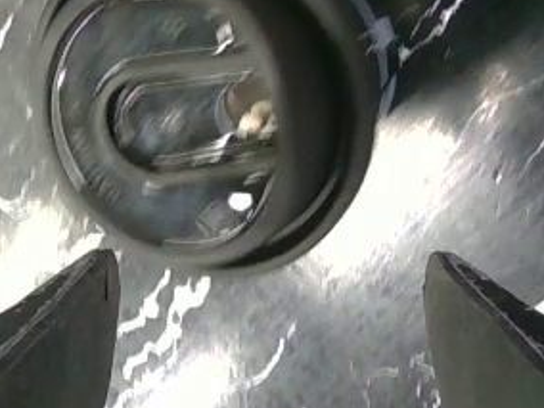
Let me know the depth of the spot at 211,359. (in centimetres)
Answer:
32.9 centimetres
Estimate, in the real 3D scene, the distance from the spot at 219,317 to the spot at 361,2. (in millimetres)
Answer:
143 millimetres
